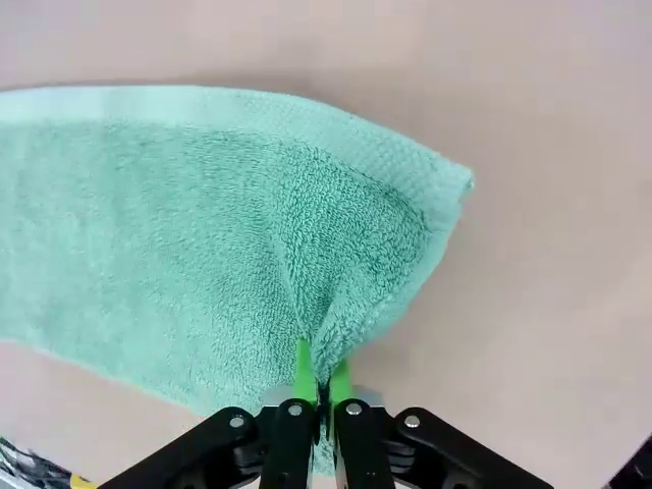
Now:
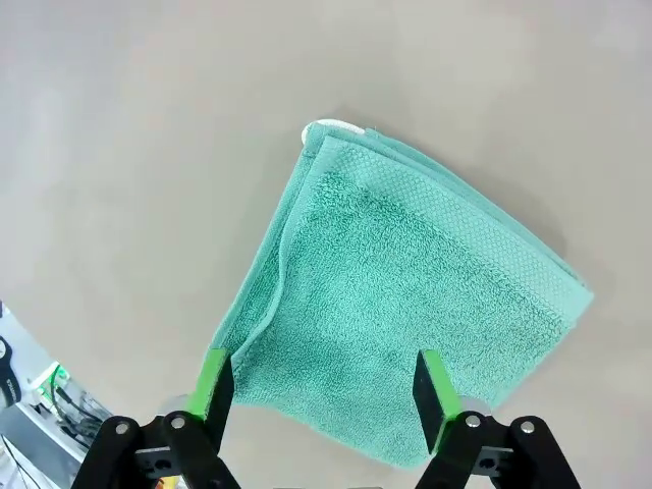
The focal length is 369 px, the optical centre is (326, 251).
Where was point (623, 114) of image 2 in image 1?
out of view
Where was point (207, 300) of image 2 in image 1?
out of view
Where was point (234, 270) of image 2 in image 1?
out of view
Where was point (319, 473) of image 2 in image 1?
[107, 434]
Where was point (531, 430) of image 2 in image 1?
on the gripper
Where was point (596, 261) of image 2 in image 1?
[138, 73]
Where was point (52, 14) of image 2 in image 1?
out of view
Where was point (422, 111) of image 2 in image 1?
out of view
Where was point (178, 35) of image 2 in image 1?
out of view
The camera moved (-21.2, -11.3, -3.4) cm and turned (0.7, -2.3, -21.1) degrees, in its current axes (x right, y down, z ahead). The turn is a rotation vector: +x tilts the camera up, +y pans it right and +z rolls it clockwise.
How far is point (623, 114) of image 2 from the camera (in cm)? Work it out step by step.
Match in image 1: out of view, so can't triangulate
Depth ≈ 15.1 cm
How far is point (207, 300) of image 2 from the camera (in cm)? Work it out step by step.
Match in image 1: out of view, so can't triangulate
Depth ≈ 24.2 cm
